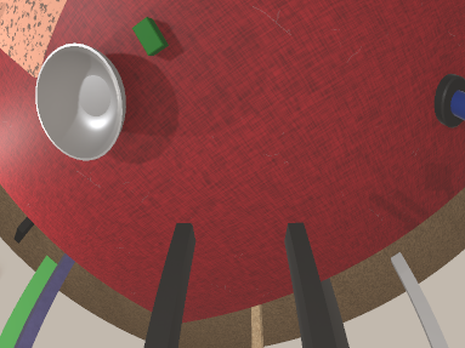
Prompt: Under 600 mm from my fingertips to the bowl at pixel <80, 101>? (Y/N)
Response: Y

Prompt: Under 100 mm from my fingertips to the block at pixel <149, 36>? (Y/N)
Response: N

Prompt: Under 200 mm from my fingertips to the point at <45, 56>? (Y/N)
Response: N

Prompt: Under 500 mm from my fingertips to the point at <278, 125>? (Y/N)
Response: Y

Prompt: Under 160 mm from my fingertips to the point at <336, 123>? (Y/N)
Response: N

